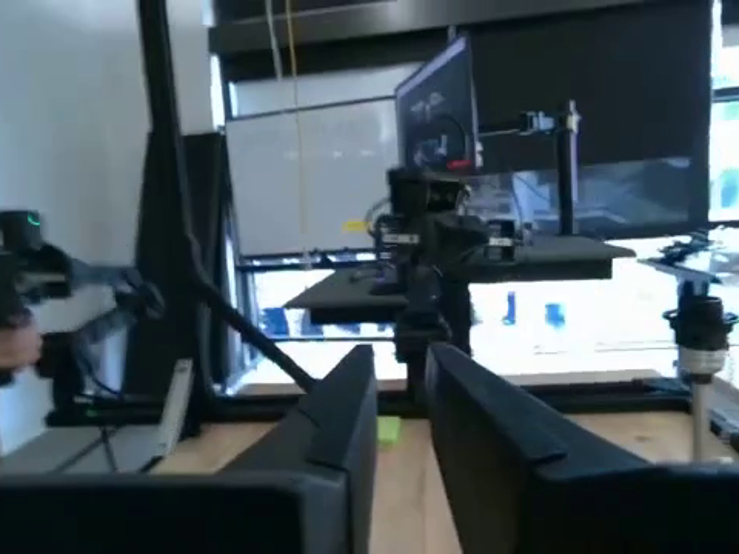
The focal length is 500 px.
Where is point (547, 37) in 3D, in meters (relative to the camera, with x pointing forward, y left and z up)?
(3.177, -1.126, 1.521)

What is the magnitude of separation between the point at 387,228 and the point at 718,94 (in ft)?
11.545

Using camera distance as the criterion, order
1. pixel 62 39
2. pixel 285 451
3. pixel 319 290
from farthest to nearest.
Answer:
1. pixel 62 39
2. pixel 319 290
3. pixel 285 451

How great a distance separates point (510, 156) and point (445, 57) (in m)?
2.151

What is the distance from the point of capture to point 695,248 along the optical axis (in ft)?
7.630

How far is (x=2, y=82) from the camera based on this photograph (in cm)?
246.0

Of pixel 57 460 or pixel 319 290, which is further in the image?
pixel 57 460

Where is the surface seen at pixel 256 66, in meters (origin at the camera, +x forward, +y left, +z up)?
(3.265, 0.750, 1.389)

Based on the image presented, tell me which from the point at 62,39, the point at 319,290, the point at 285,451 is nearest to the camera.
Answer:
the point at 285,451

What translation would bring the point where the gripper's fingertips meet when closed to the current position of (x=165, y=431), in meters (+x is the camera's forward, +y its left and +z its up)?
(0.608, 0.307, -0.208)

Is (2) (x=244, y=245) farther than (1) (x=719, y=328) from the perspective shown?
Yes

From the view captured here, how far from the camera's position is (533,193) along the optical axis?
3222 mm

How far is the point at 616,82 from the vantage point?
3.167 m

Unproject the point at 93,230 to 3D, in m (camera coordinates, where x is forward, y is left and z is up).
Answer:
(3.072, 1.740, 0.296)

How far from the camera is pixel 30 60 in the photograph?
2.627 meters

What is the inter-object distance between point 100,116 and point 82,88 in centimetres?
19.7

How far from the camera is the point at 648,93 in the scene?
315.1 centimetres

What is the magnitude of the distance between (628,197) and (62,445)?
369.3 centimetres

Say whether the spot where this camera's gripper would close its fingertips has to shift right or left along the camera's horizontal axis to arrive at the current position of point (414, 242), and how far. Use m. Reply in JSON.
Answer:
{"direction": "right", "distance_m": 0.044}

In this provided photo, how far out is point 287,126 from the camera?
3045mm

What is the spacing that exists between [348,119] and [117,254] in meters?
1.762

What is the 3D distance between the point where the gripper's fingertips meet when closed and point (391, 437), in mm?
610

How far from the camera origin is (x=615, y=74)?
3.160 metres

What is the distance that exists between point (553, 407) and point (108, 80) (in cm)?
346.2

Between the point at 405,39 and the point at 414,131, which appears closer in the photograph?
the point at 414,131

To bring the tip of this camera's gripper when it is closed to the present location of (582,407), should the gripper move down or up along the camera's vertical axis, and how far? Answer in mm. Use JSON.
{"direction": "down", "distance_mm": 170}

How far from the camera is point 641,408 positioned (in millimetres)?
720
